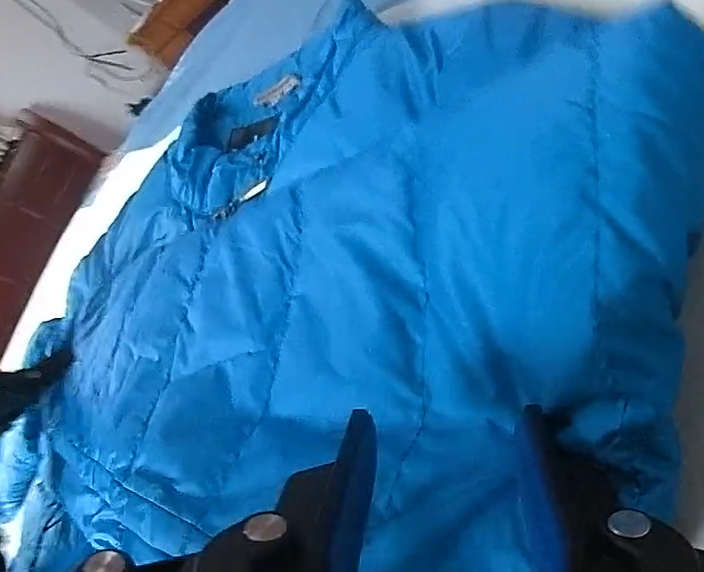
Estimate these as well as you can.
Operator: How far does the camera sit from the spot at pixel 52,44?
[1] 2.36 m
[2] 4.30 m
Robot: [1] 2.36 m
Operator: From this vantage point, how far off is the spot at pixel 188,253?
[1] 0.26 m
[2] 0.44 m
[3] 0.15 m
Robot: [1] 0.26 m
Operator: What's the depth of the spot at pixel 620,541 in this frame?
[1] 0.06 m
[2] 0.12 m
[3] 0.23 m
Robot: [1] 0.06 m
